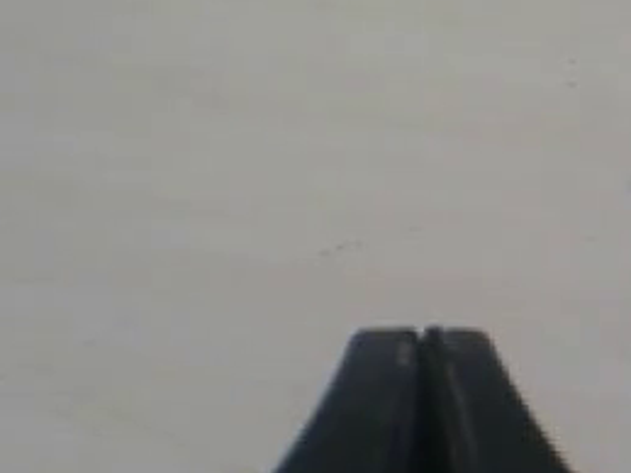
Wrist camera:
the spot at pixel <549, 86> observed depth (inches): 18.3
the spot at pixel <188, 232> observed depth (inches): 15.2
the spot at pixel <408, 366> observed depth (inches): 4.2
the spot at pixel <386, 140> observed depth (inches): 16.9
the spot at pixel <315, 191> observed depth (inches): 16.0
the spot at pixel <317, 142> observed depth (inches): 16.8
